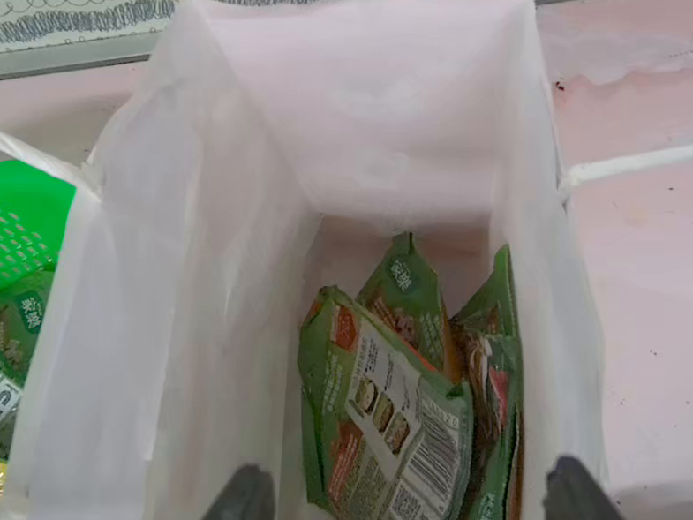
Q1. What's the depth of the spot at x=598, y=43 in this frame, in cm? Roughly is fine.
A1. 45 cm.

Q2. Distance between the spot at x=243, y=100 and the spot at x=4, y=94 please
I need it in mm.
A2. 368 mm.

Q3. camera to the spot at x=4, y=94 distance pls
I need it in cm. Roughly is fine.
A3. 51 cm.

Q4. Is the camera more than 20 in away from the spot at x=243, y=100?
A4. Nope.

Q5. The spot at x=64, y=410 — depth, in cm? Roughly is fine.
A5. 17 cm.

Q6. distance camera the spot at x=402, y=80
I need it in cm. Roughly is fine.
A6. 22 cm.

